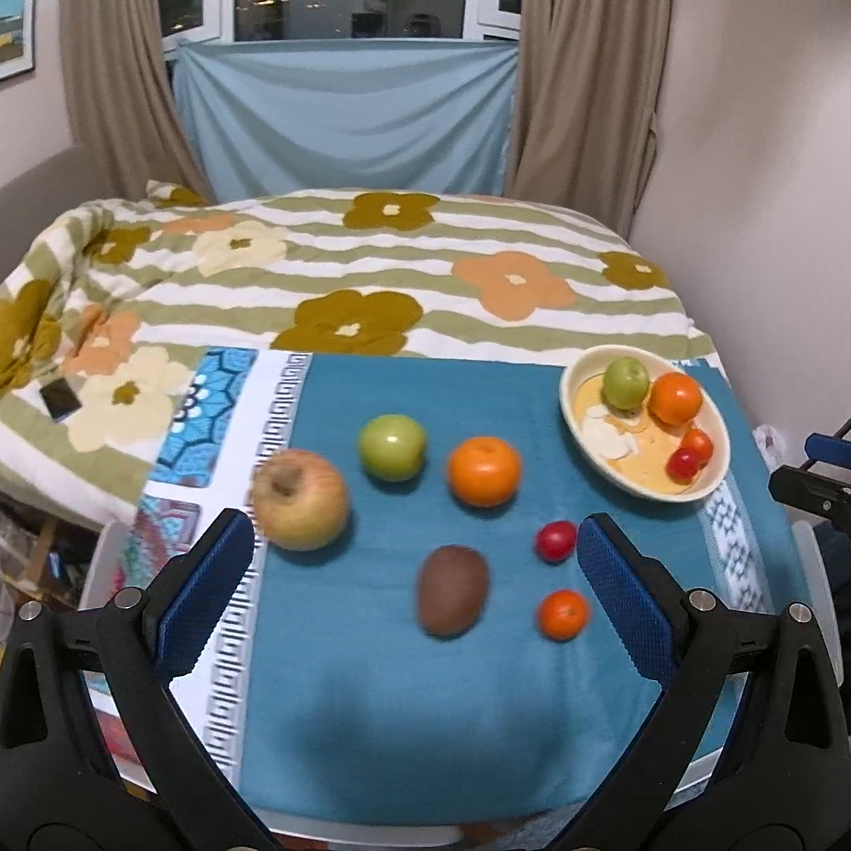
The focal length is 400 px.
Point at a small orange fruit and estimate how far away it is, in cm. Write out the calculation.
Pixel: (483, 470)
Opposite edges: (446, 471), (521, 471)
Apparent size = 521 - 446 = 75 px
Real size ≈ 5.7 cm
Depth = focal length · real size / apparent size = 400 · 5.7 / 75 = 30.4 cm
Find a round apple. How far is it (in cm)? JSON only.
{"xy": [301, 503], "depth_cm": 24.8}
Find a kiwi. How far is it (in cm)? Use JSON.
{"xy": [453, 574], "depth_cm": 24.3}
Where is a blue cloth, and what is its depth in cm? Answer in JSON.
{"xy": [370, 113], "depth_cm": 121.6}
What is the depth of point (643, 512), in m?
0.31
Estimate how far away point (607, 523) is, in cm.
9.9
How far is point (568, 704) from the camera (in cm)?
20.6
